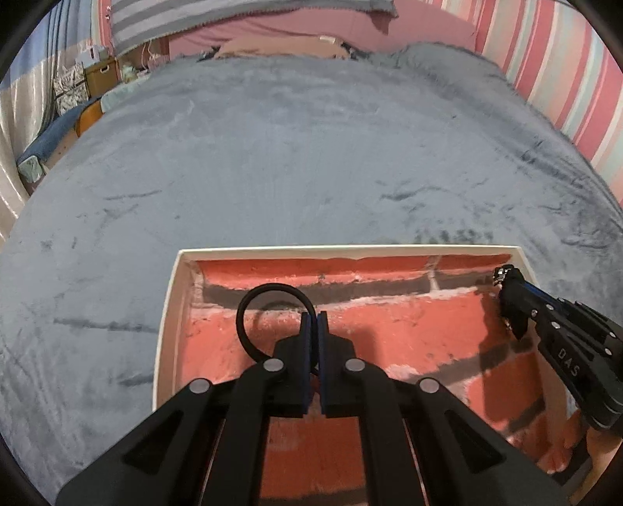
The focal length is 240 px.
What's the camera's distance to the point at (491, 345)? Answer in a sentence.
That's 16.4 cm.

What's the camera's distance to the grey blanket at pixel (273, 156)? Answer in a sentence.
That's 28.7 cm.

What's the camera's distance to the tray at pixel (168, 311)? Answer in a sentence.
That's 13.2 cm.

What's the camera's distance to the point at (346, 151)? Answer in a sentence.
That's 30.6 cm.

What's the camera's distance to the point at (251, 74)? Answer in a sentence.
That's 54.9 cm.

